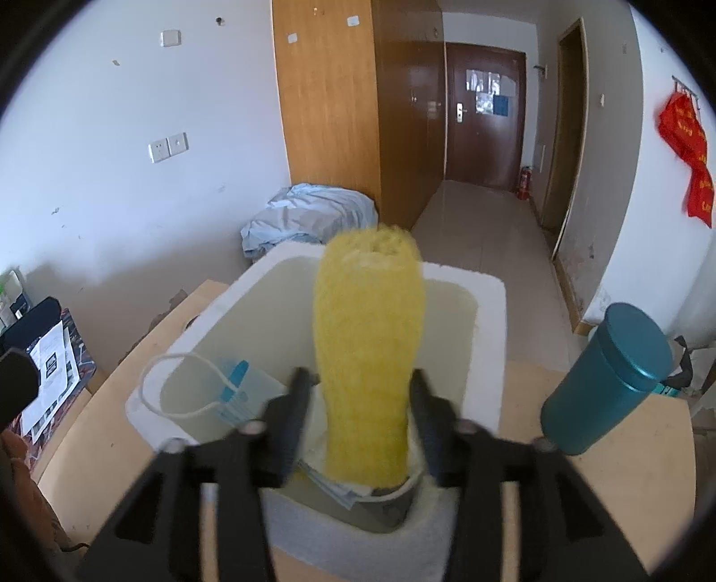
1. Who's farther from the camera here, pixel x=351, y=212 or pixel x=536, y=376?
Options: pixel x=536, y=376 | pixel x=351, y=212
pixel x=351, y=212
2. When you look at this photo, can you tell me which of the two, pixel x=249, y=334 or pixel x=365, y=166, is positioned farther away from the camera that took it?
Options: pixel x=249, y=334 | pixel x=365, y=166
pixel x=365, y=166
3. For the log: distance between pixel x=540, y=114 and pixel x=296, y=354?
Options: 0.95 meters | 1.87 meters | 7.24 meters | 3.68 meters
3.68 meters
